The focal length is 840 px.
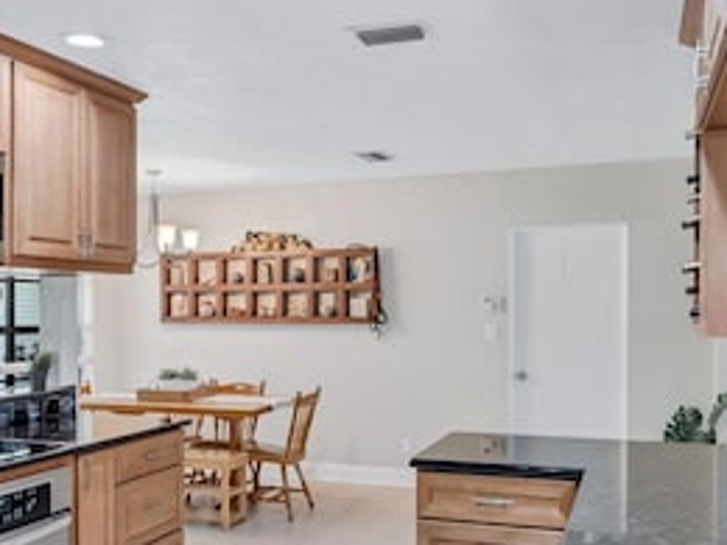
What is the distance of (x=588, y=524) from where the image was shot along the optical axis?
195 cm

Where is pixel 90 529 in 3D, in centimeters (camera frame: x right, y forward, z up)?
(-102, 307, -97)

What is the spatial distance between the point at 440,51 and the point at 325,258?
3311mm

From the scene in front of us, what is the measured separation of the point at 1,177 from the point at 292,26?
121 cm

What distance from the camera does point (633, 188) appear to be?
5.81m

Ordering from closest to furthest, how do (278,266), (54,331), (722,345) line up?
(54,331)
(722,345)
(278,266)

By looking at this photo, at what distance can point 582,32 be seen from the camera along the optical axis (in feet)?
10.1

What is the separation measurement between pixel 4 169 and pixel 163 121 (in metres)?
1.41

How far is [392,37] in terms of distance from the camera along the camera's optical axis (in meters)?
3.10

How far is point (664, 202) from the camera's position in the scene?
574cm

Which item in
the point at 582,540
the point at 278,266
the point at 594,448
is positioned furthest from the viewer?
the point at 278,266

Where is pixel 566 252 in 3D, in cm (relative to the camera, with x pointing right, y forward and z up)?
(145, 603, 13)

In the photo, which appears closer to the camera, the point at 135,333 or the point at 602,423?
the point at 602,423

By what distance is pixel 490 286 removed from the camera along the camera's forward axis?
612cm

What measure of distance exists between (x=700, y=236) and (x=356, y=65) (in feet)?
4.94

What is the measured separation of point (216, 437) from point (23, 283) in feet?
8.65

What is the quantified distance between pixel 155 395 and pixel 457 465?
126 inches

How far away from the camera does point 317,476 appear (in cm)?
648

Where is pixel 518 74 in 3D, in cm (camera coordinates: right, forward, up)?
(66, 364, 84)

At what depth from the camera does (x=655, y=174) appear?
577 centimetres

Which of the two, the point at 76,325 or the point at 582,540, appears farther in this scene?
the point at 76,325

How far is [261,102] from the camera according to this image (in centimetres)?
404
